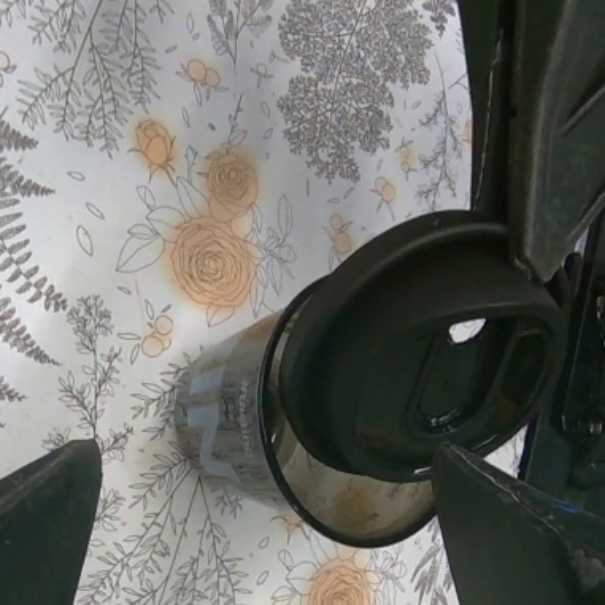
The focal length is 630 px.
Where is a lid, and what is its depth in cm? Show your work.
Position in the image: (381, 385)
Edge pixels: (299, 438), (526, 280)
Size in pixels = √((526 - 299)² + (438 - 280)²) = 277 px
Actual size ≈ 7.3 cm
Depth = focal length × actual size / size in pixels = 630 × 7.3 / 277 = 16.6 cm
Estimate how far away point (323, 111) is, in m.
0.321
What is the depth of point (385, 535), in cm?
19.7
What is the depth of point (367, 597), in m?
0.312
